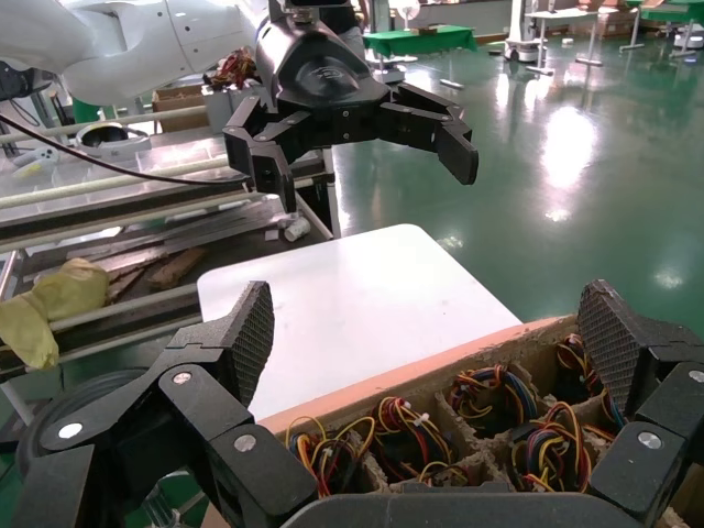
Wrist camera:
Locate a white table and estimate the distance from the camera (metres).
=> (352, 298), 1.0 metres
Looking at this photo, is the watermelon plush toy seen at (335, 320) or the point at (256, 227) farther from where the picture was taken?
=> watermelon plush toy not found
